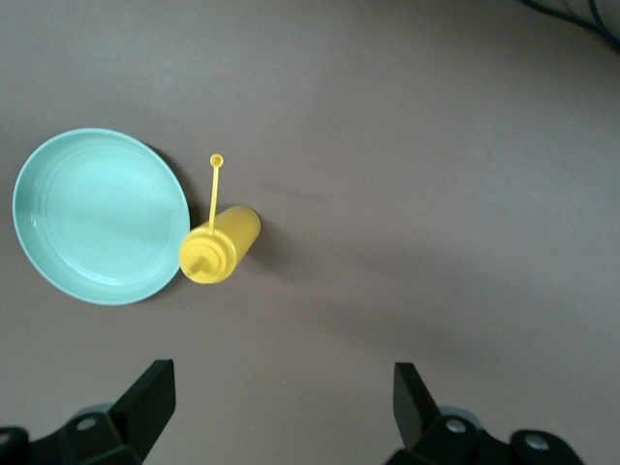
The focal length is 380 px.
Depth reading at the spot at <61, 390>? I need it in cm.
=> I'd say 48.8 centimetres.
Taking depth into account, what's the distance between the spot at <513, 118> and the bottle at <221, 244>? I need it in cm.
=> Just about 34.6 centimetres.
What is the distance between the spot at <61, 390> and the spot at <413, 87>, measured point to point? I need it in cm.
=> Just about 57.8 centimetres.
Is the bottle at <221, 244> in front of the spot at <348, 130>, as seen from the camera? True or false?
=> true
